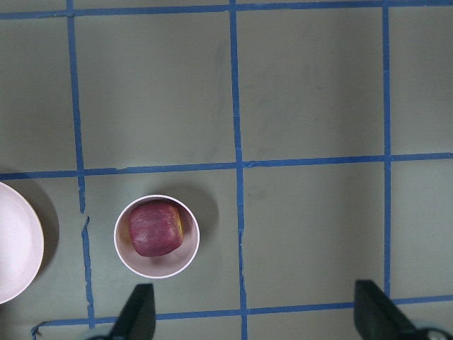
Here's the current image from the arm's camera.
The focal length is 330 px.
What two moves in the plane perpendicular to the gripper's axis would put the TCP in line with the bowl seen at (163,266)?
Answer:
4.3 inches left / 4.5 inches down.
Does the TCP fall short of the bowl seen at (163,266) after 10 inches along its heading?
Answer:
Yes.
